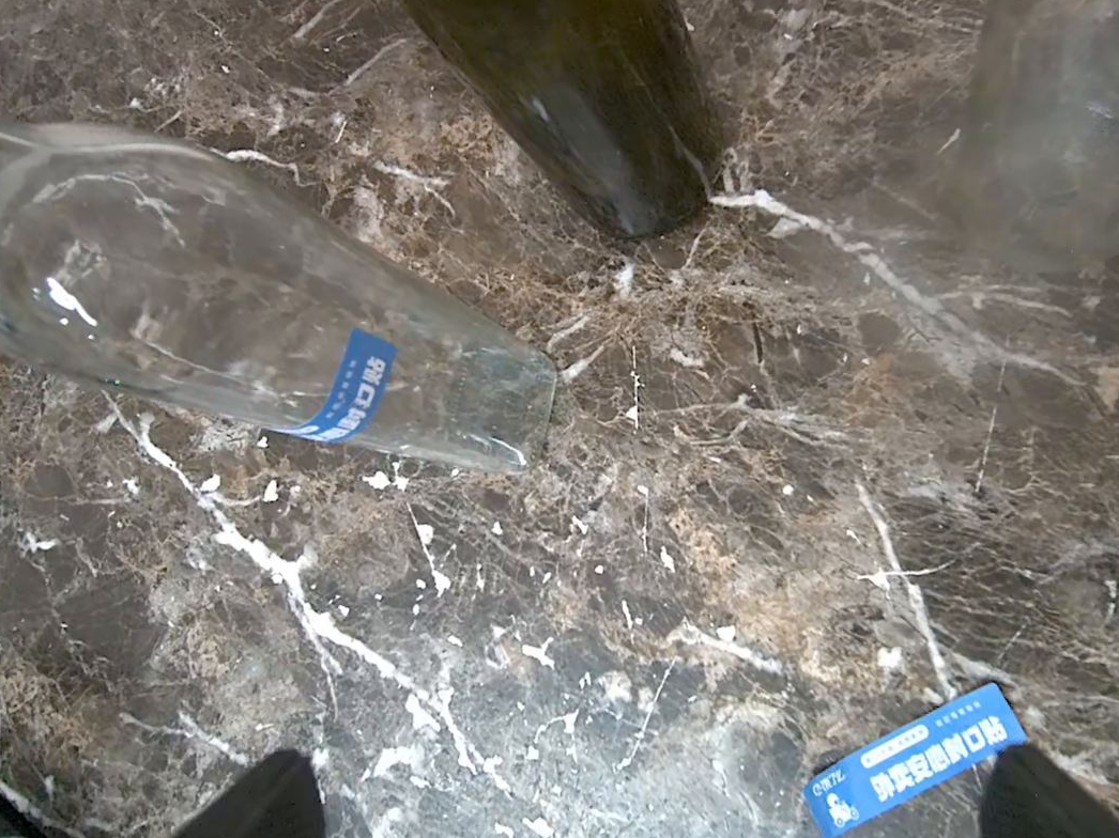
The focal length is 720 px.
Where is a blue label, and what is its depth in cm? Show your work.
Position in the image: (944, 744)
Endpoints: (812, 812), (1011, 709)
Apparent size = sqrt((1011 - 812)^2 + (812 - 709)^2) = 224 px
True size: about 7.9 cm
Depth = focal length * true size / apparent size = 720 * 7.9 / 224 = 25.4 cm
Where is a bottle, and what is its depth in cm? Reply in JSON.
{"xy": [116, 254], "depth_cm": 15.5}
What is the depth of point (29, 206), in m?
0.148
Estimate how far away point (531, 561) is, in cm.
31.4
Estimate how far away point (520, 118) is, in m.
0.235
